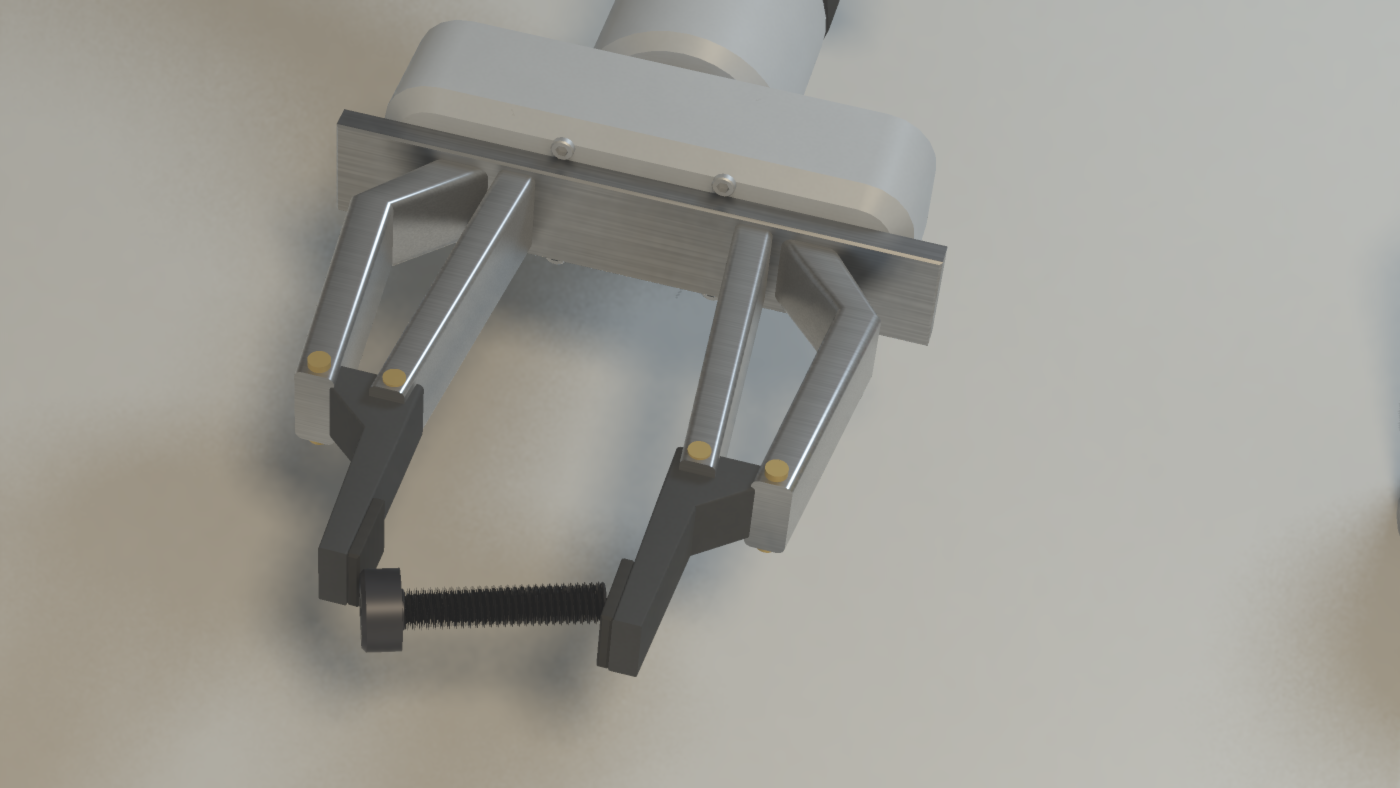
From the lens, the surface at x=409, y=37 is about 33.0 inches away.
From the surface at x=436, y=391 to the surface at x=359, y=534 it is 2.1 inches.
Seen from the camera, the bolt at x=465, y=607 lies at a depth of 22.8 inches.
